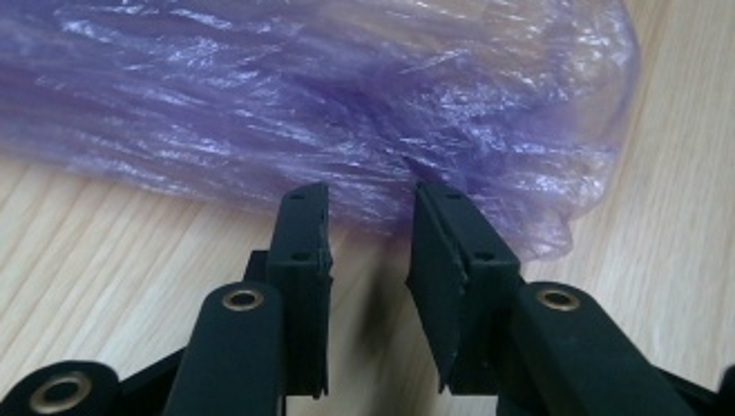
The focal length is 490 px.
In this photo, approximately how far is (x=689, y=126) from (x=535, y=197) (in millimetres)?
59

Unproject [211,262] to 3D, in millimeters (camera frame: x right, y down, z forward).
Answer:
(-37, 13, 112)

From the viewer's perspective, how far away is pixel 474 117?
11.5 centimetres

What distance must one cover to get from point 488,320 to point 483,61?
0.237ft

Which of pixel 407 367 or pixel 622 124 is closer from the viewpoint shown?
pixel 407 367

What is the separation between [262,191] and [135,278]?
0.121ft

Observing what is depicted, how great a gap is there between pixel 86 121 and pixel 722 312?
153 millimetres

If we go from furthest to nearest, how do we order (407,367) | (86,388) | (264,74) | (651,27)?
(651,27), (264,74), (407,367), (86,388)

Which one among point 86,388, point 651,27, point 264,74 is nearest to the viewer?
point 86,388

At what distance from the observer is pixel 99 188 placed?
11.8cm

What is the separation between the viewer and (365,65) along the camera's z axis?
12.4cm

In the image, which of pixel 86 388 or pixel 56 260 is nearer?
pixel 86 388

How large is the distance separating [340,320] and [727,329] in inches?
3.24

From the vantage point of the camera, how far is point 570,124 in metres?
0.117

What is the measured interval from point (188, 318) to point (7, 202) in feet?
0.202

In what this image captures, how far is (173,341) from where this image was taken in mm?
103

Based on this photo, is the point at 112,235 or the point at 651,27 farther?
the point at 651,27

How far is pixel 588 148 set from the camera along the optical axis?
0.117 m

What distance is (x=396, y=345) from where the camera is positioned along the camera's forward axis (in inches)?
4.10

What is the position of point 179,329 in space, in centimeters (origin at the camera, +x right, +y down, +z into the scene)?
(-4.2, 2.7, 10.4)

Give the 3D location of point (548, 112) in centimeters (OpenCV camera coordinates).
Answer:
(4.2, -2.2, 11.7)

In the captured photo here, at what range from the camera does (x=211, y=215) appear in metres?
0.115

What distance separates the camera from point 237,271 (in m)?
0.111
